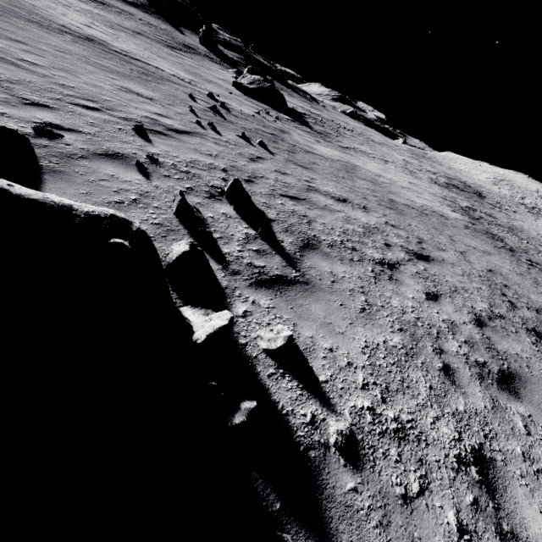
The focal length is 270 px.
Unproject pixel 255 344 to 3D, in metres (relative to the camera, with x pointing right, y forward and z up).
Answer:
(-0.17, 2.95, -0.80)

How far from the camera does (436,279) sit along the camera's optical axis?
22.5 feet

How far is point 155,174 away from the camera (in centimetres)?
521

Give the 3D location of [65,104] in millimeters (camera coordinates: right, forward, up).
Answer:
(-4615, 6090, 3740)

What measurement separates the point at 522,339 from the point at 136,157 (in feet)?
30.0

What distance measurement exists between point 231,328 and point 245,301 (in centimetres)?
74

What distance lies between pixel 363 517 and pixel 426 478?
870 millimetres

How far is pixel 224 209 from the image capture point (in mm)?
5219

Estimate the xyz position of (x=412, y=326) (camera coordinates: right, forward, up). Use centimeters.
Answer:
(239, 460, -94)

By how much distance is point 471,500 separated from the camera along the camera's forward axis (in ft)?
8.23

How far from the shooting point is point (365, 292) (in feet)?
16.0

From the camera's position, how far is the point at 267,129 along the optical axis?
48.3 feet

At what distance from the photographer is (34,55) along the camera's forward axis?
26.3ft

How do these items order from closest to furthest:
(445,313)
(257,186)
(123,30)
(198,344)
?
(198,344) → (445,313) → (257,186) → (123,30)

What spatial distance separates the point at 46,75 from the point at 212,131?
4.55 meters

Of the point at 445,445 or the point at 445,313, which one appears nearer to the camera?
the point at 445,445

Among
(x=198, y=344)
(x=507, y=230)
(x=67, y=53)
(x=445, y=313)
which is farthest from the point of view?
(x=507, y=230)

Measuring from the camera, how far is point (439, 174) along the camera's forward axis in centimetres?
3988

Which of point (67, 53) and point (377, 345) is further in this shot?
point (67, 53)

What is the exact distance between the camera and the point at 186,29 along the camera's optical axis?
2192 inches

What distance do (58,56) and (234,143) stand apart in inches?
253

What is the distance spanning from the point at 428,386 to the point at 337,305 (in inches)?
61.6

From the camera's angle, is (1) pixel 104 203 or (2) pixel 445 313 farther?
(2) pixel 445 313
